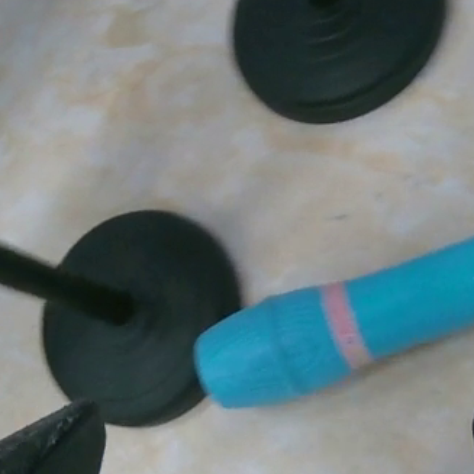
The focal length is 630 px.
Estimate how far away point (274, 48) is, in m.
0.314
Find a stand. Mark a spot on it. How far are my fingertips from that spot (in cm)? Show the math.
Where the fingertips would meet: pixel (288, 417), depth ≈ 14.9 cm
Stand: pixel (337, 36), depth ≈ 30.1 cm
Ahead = object depth − fingertip depth = 30.1 − 14.9 = 15.2 cm
Right of the fingertips ≈ 1.9 cm
Down from the fingertips ≈ -16.2 cm
Total distance = √(ahead² + right² + down²) = √(15.2² + 1.9² + (-16.2)²) = 22.3 cm
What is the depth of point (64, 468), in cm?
12.4
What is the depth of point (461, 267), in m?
0.240
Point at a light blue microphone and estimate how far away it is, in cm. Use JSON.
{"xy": [315, 332], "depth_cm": 24.8}
